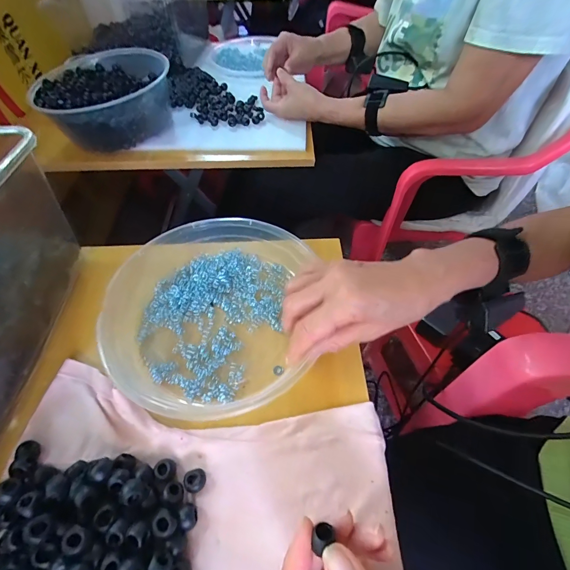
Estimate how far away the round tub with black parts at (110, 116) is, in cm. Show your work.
Edge pixels: (27, 99), (168, 99)
Real size ~ 25.4 cm
Apparent size = 168 - 27 = 141 px
Focal length ~ 320 px
Depth = focal length * real size / apparent size = 320 * 25.4 / 141 = 57.6 cm
